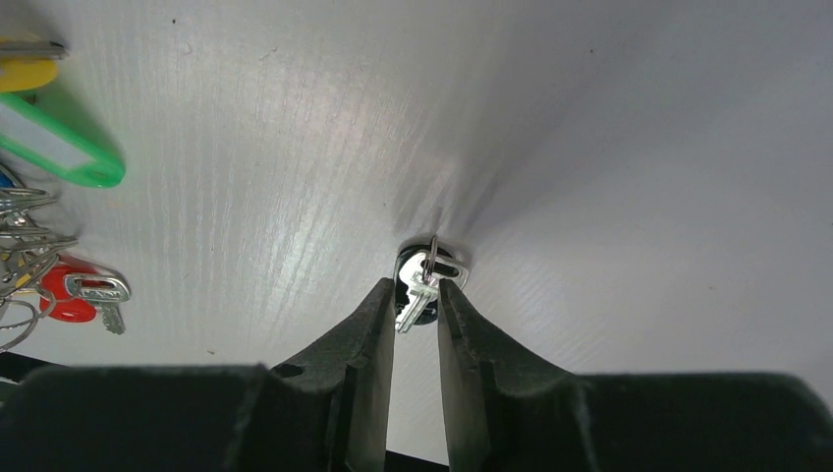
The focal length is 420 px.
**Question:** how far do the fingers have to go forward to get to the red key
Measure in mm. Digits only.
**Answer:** 20

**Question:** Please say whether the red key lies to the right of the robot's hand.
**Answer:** No

